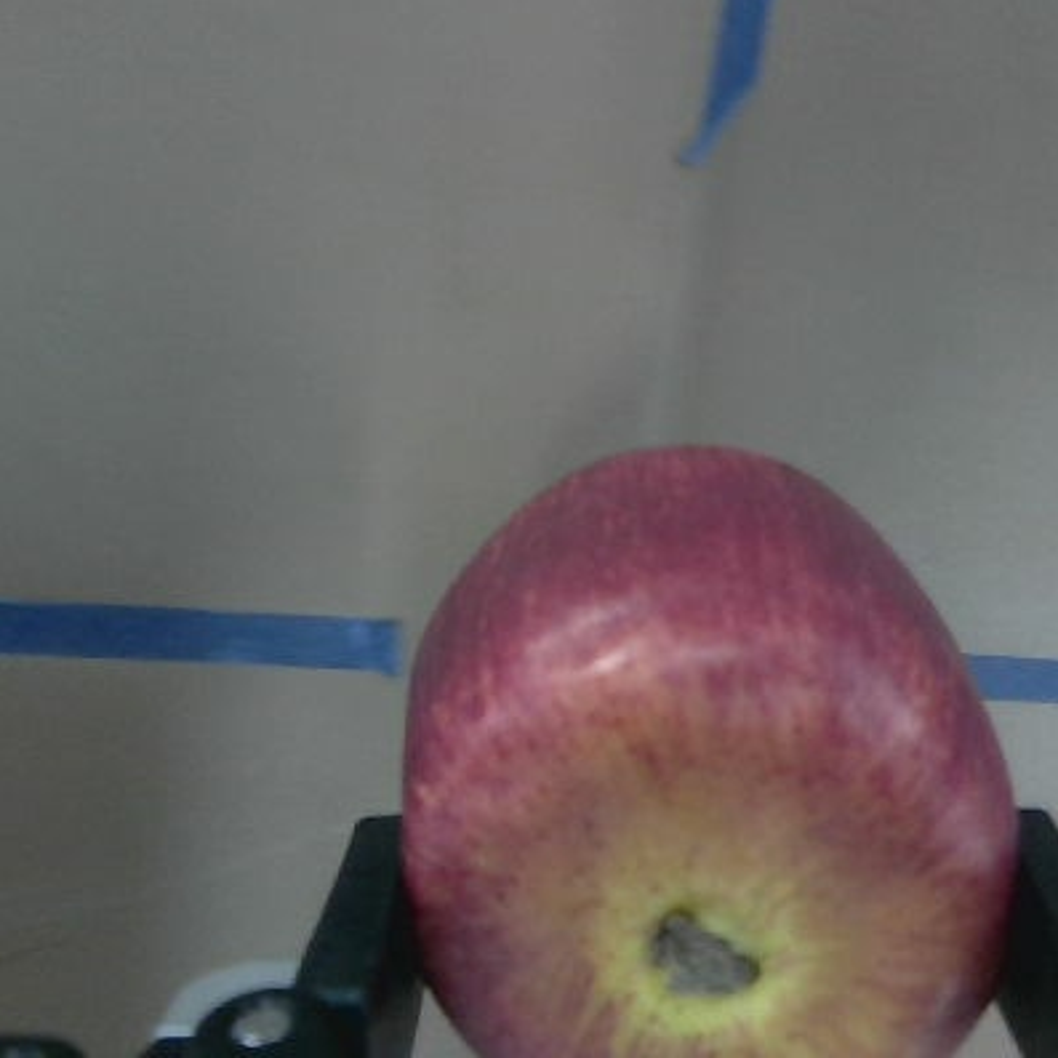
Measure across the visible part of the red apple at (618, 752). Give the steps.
Real size ≈ 6.8 cm
Opposite edges: (406, 752), (998, 752)
Size in the image = 998 − 406 = 592 px
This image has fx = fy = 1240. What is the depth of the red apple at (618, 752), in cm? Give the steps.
Depth = focal length × real size ÷ size in the image = 1240 × 6.8 ÷ 592 = 14.2 cm
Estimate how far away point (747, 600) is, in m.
0.137
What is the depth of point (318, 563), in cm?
23.2
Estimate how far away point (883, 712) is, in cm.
13.2
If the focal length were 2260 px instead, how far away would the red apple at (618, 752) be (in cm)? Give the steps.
Depth = focal length × real size ÷ size in the image = 2260 × 6.8 ÷ 592 = 26.0 cm
